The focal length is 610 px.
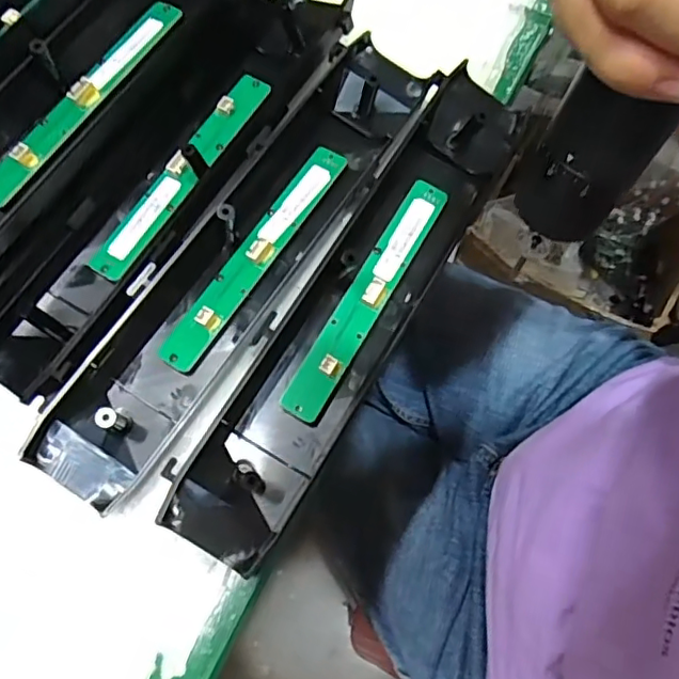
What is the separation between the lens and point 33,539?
27.8 cm

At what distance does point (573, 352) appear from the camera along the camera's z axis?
478mm

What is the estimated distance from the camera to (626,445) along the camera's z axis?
14.08 inches

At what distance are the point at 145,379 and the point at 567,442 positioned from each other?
266 millimetres

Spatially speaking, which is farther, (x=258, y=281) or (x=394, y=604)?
(x=394, y=604)

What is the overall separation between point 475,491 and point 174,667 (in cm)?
26.1

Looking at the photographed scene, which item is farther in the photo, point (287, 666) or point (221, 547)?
point (287, 666)

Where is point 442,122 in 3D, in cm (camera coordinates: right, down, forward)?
(5.7, -11.9, 33.2)

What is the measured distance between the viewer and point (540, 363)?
1.569 feet

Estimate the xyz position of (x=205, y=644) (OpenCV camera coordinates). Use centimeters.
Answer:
(-5.7, 13.0, 26.6)

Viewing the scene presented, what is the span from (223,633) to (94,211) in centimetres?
20.8

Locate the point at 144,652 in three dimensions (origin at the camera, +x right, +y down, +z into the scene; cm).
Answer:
(-8.3, 13.3, 26.5)

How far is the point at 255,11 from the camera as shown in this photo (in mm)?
347

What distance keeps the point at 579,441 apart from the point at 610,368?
0.11 m

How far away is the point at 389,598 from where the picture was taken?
45.0 centimetres

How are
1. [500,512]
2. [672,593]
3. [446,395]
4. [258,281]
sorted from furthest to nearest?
[446,395] > [500,512] > [258,281] > [672,593]

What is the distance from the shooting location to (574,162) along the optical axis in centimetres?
19.6

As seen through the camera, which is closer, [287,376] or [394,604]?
[287,376]

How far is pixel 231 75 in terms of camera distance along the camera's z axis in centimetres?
34.6

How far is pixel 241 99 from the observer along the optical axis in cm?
33.9

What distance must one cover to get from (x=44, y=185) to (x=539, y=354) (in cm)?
36.5

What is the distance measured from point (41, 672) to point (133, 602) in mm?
45

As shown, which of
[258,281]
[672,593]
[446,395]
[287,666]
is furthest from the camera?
[287,666]
